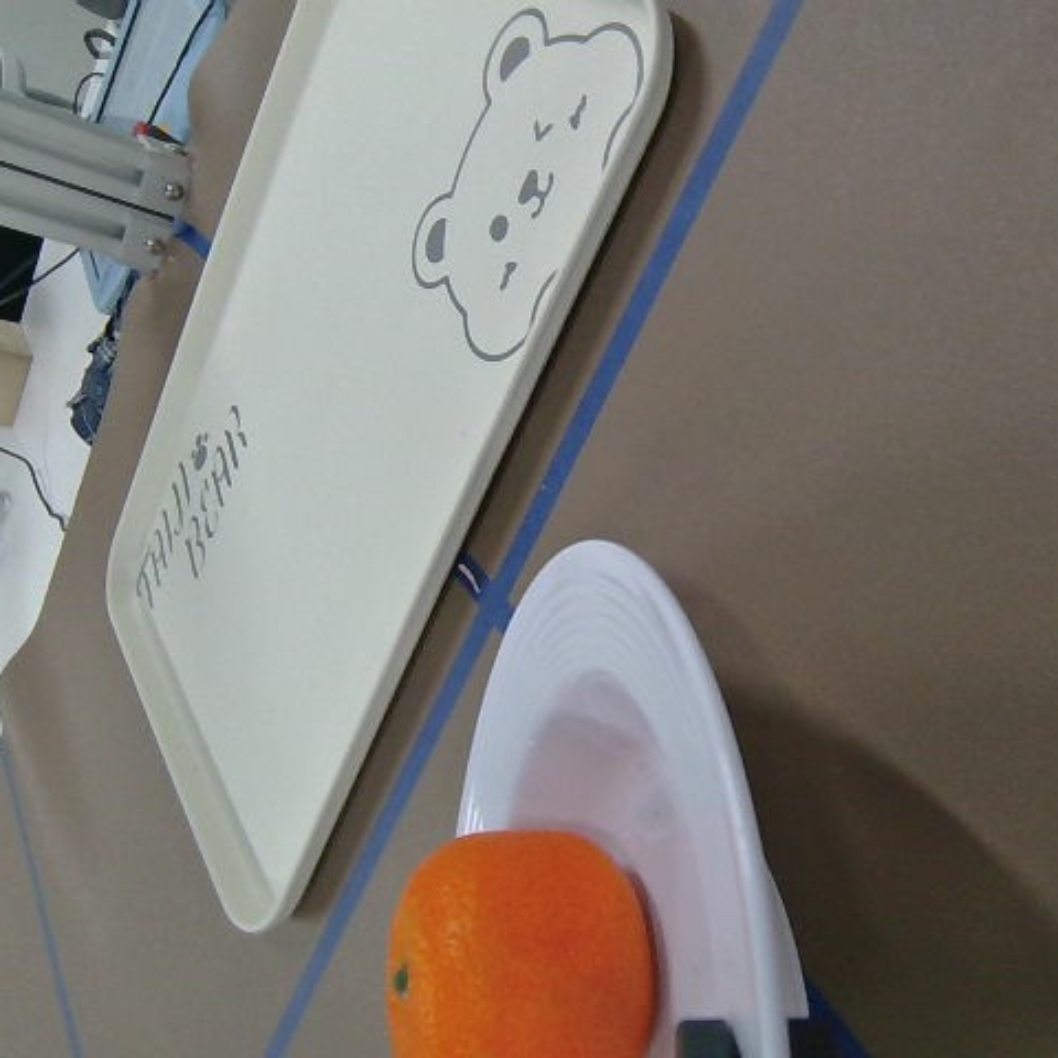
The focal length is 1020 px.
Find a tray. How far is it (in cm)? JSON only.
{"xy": [441, 155], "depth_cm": 38.6}
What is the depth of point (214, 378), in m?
0.511
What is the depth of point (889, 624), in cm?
23.3
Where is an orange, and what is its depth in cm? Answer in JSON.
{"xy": [521, 935], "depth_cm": 19.6}
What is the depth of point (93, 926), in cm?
53.9
